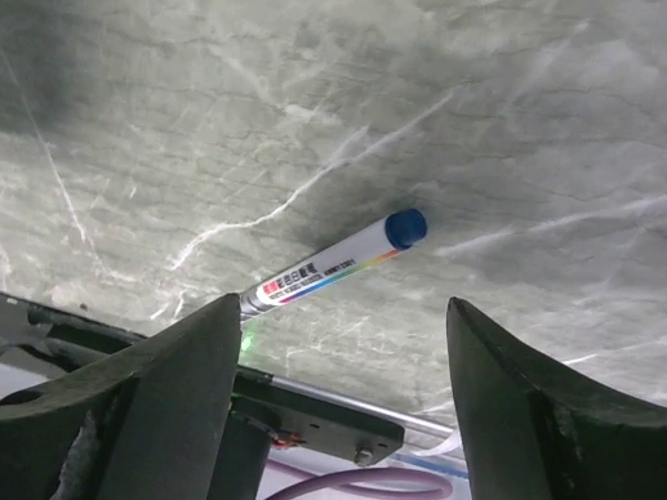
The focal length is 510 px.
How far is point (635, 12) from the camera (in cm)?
8.8
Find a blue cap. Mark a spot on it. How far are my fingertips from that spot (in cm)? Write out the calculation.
Where the fingertips would meet: pixel (341, 305), depth ≈ 14.9 cm
Blue cap: pixel (407, 228), depth ≈ 13.8 cm
Forward = object depth - fingertip depth = 13.8 - 14.9 = -1.1 cm
Right of the fingertips ≈ 1.8 cm
Down from the fingertips ≈ -2.2 cm
Total distance = √(forward² + right² + down²) = √((-1.1)² + 1.8² + (-2.2)²) = 3.0 cm
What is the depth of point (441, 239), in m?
0.148
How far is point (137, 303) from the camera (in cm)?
22.7
